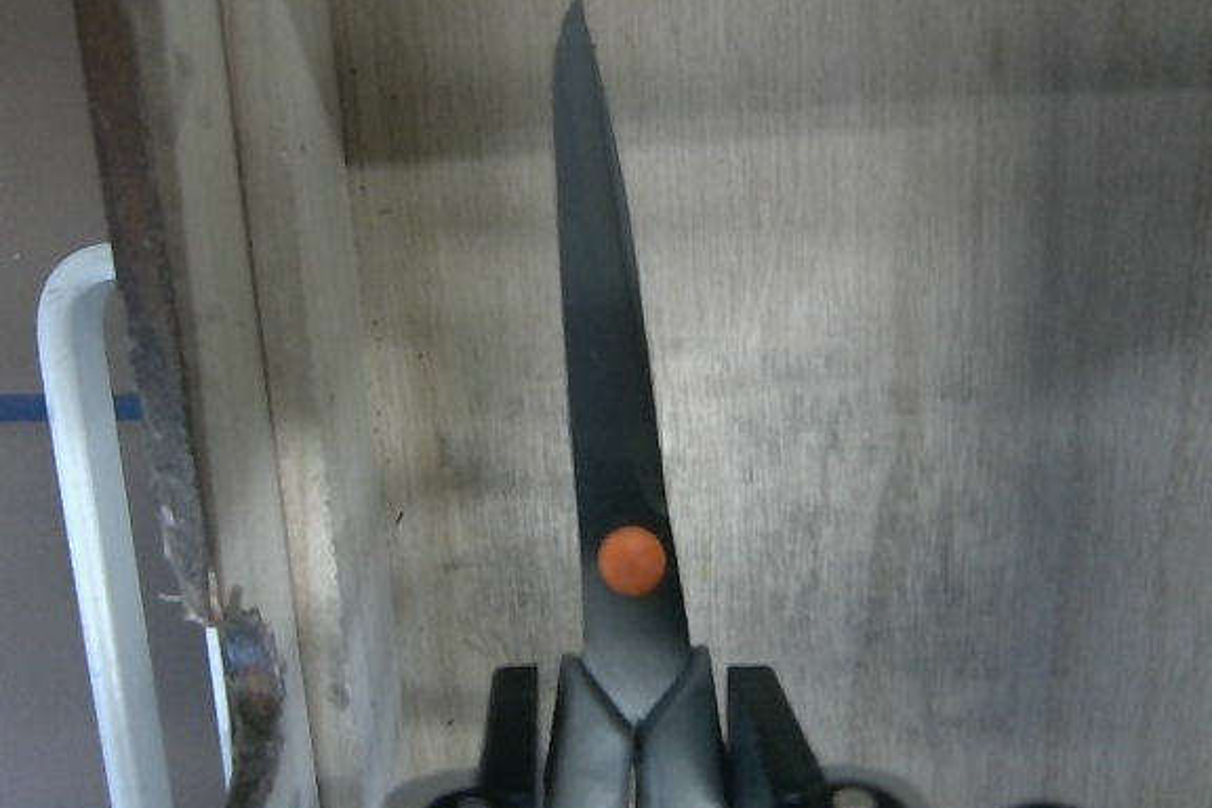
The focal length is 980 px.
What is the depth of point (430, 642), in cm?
24.2
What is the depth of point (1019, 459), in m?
0.221
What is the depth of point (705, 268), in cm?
21.6
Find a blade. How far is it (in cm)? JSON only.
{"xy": [636, 642], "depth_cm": 14.2}
